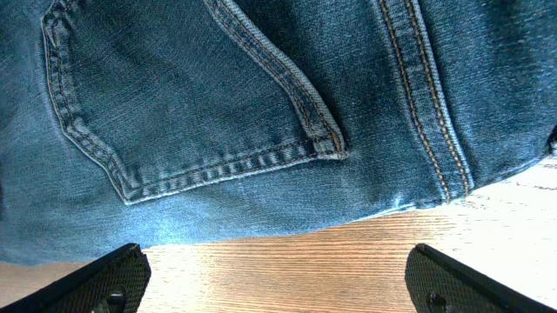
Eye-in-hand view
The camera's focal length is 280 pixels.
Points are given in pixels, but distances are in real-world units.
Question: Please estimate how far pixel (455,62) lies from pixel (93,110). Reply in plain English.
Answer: My estimate is 19.5 cm.

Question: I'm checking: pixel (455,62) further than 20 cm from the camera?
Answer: No.

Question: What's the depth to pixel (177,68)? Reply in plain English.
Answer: Depth: 14.9 cm.

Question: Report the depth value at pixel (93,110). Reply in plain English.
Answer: About 17.6 cm from the camera.

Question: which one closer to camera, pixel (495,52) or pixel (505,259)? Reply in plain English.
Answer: Pixel (495,52) is closer.

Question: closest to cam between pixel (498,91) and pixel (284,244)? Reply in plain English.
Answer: Pixel (498,91) is nearer the lens.

